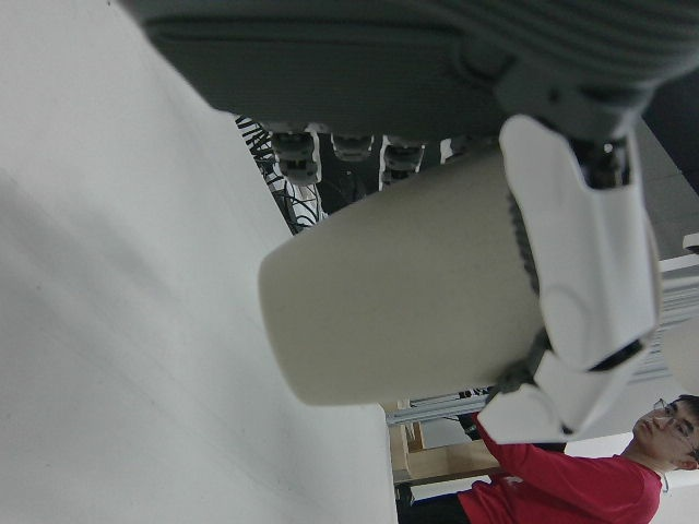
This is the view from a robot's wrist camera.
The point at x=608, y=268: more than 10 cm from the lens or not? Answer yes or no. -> no
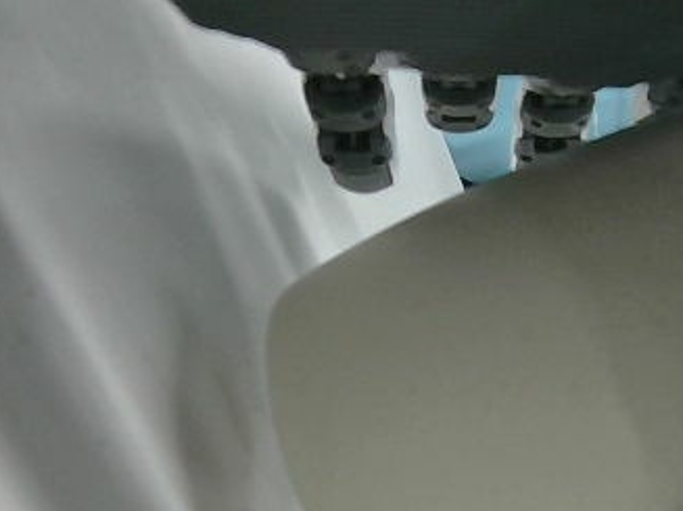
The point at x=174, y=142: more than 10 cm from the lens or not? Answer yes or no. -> yes
